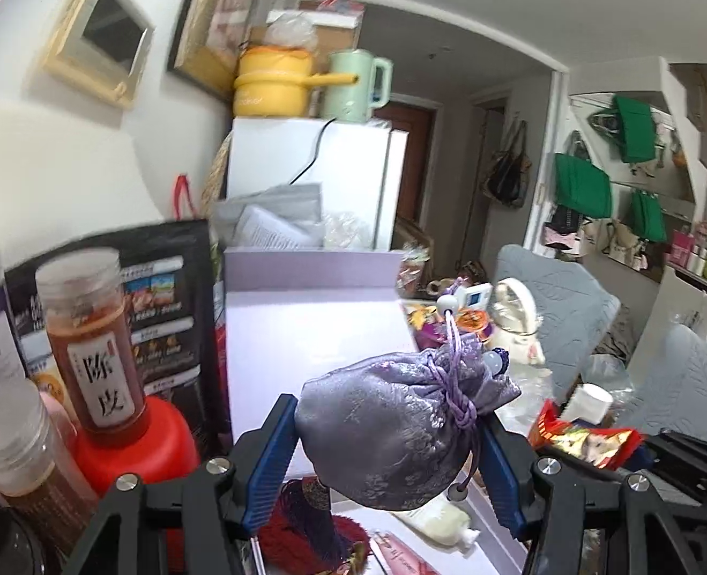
The nearer to the camera, of the point at (190, 347) and the point at (351, 59), is the point at (190, 347).
The nearer to the camera, of the point at (390, 281) and the point at (388, 496), is the point at (388, 496).
Out of the point at (544, 495) and the point at (320, 281), the one further from the camera is the point at (320, 281).
The point at (520, 321) has a depth from the camera of 47 centimetres.
